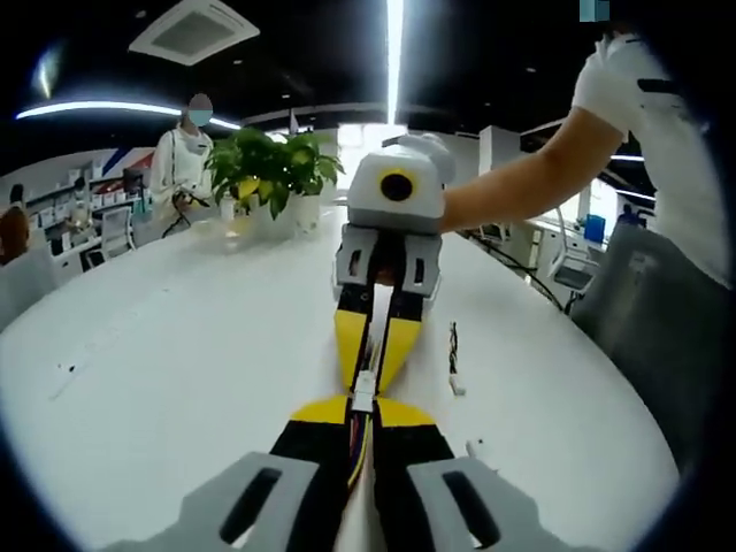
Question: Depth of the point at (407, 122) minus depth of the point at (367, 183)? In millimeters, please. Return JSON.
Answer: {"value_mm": 4415}

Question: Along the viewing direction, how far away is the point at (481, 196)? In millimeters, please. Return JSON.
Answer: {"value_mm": 270}

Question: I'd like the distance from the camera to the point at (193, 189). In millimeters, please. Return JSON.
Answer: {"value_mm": 932}

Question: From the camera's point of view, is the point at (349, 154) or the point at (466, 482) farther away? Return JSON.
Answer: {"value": "point at (349, 154)"}

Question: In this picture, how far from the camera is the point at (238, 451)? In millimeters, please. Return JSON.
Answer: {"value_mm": 102}

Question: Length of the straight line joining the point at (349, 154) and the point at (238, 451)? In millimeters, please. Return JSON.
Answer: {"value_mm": 5776}

